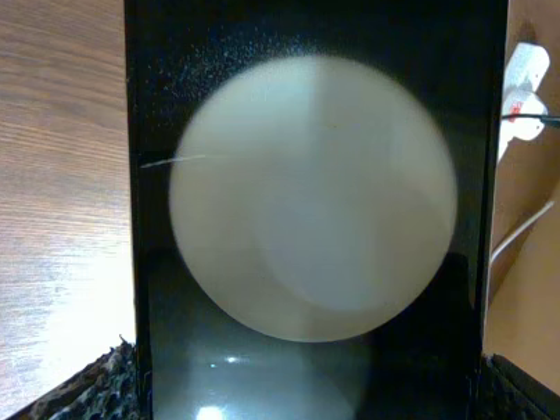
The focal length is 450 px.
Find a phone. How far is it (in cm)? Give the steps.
Position in the image: (318, 74)
Endpoints: (133, 217), (491, 217)
Apparent span = 491 − 133 = 358 px
Actual span ≈ 7.2 cm
Distance = focal length × actual span / apparent span = 450 × 7.2 / 358 = 9.1 cm
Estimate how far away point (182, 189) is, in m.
0.088
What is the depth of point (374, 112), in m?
0.087
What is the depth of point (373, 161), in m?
0.089
